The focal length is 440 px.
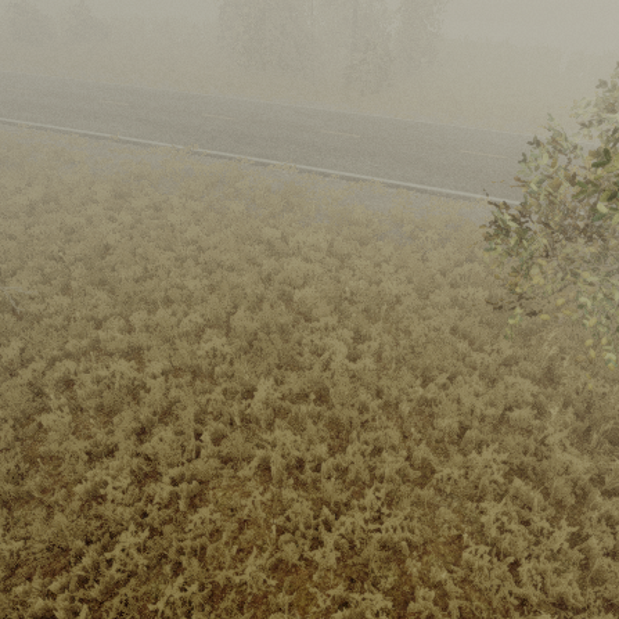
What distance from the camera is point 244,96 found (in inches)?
963

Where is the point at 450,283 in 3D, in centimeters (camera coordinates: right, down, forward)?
(358, -65, 1094)

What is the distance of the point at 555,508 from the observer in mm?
6405

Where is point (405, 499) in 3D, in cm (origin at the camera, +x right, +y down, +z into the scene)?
(139, 273, 617)

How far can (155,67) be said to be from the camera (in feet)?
95.5

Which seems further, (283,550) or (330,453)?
(330,453)

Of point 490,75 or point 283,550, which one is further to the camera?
point 490,75

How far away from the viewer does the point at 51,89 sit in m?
24.7

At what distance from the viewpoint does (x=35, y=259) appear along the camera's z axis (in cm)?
1153

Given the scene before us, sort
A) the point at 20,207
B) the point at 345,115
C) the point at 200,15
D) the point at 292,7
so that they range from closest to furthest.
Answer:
1. the point at 20,207
2. the point at 345,115
3. the point at 292,7
4. the point at 200,15

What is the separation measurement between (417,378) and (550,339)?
279 centimetres

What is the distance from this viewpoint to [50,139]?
19.3 metres

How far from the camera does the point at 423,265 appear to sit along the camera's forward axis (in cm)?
1062

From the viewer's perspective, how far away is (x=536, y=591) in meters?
5.43

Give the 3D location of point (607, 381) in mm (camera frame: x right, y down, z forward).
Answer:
(5705, 1383, 8040)

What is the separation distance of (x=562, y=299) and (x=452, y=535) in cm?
393

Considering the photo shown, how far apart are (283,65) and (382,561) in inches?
1143

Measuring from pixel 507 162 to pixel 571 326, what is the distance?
9.31m

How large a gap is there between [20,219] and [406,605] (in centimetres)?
1383

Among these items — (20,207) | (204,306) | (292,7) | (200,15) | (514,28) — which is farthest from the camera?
(200,15)

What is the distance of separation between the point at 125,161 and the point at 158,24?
3102 cm

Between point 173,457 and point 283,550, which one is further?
point 173,457

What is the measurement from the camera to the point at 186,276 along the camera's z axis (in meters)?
11.0
